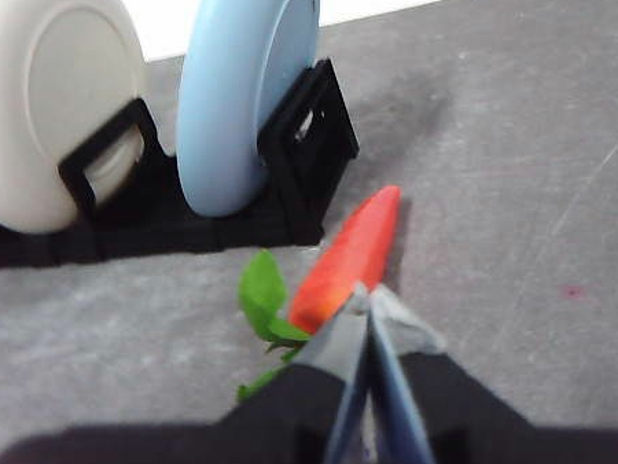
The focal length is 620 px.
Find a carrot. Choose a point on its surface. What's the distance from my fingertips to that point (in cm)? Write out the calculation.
Where the fingertips would meet: at (370, 305), depth ≈ 13.4 cm
Carrot: at (349, 254), depth ≈ 31.8 cm
Ahead = object depth − fingertip depth = 31.8 − 13.4 = 18.4 cm
Right of the fingertips ≈ -1.1 cm
Down from the fingertips ≈ 1.0 cm
Total distance = √(ahead² + right² + down²) = √(18.4² + (-1.1)² + 1.0²) = 18.5 cm
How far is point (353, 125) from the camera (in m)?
0.52
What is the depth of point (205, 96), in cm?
30.8
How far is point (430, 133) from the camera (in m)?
0.47
